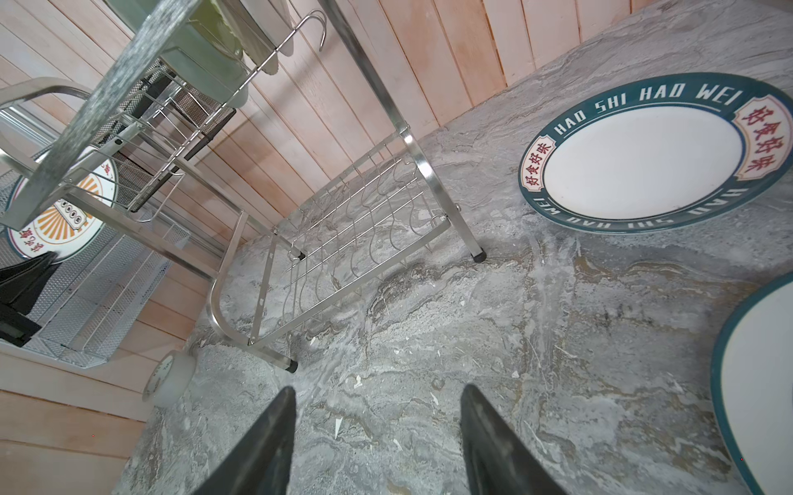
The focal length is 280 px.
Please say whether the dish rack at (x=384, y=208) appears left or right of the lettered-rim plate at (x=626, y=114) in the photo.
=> left
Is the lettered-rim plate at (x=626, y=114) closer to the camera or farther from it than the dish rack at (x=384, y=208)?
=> closer
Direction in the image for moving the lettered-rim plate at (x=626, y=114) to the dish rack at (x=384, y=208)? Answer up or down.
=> down
